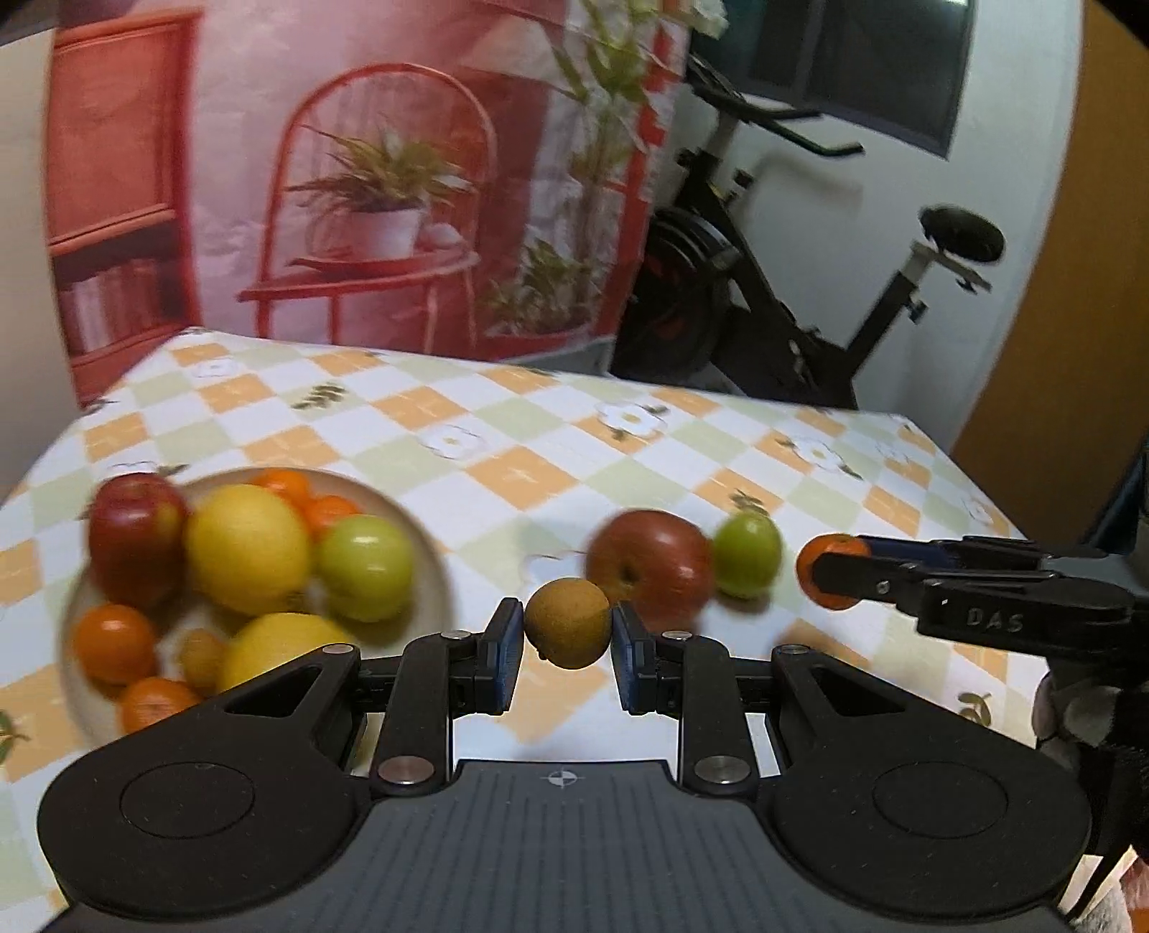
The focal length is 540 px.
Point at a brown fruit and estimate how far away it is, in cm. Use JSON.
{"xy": [568, 613], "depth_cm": 14.4}
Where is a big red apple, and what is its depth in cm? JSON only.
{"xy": [652, 558], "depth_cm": 23.1}
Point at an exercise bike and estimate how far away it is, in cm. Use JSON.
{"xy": [684, 325], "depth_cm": 134.3}
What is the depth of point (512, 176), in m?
0.875
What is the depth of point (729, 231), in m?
1.178
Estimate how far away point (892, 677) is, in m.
0.254
